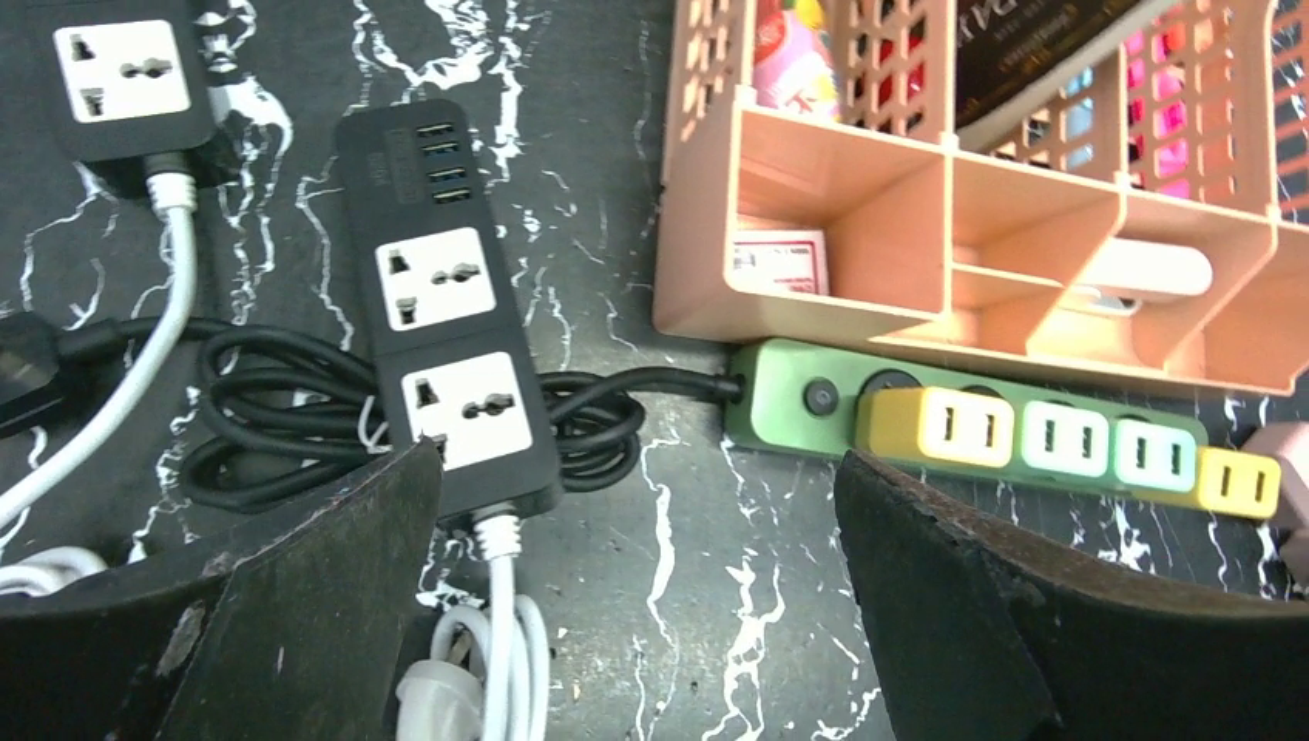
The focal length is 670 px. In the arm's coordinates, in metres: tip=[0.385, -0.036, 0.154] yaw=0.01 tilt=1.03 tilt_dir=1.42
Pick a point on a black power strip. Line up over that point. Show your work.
Black power strip: at (451, 355)
Where the gripper would land: (560, 460)
Gap right in the picture: about -0.041 m
Gap up in the picture: about 0.032 m
Picture right, in the arm's axes = (cos(yaw), sin(yaw)) = (cos(0.01), sin(0.01)) = (1.000, 0.010)
Picture up, in the arm's axes = (-sin(yaw), cos(yaw)) = (-0.010, 1.000)
Move = gap right * picture right + gap up * picture up = -0.041 * (1.000, 0.010) + 0.032 * (-0.010, 1.000) = (-0.041, 0.032) m
New position = tip + move = (0.385, -0.036) + (-0.041, 0.032) = (0.344, -0.004) m
Distance to move = sqrt((-0.041)^2 + 0.032^2) = 0.052 m
Lined up to begin with (within 0.02 m)? 0.052 >= 0.02, so no
